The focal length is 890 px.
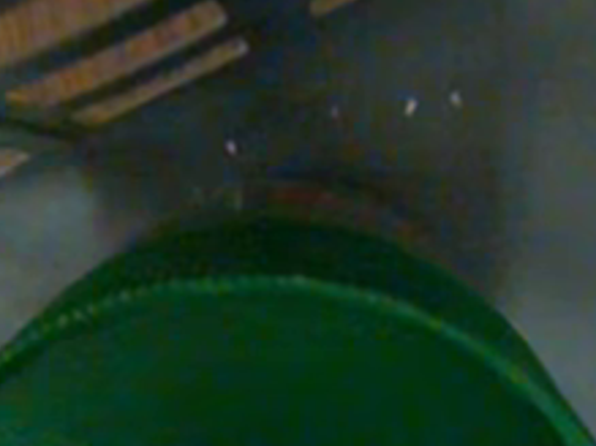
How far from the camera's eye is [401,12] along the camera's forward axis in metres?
0.146

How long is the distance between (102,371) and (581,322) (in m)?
0.105

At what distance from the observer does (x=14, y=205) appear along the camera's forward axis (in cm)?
15.3

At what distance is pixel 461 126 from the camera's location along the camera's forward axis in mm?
151

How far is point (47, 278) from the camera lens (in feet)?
0.512

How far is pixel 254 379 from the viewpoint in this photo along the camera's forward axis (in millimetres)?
72

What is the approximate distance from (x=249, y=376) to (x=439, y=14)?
9.3 cm

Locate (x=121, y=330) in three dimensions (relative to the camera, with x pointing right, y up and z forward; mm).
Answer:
(-14, -9, 71)

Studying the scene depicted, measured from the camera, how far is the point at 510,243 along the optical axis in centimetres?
15.3

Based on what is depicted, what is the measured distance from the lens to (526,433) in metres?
0.072

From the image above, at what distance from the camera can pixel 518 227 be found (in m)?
0.153

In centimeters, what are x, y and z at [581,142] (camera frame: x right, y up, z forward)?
(4.8, 1.4, 15.1)

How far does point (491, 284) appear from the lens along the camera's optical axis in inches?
6.08

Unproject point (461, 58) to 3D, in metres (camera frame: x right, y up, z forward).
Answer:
(0.027, 0.028, 0.150)
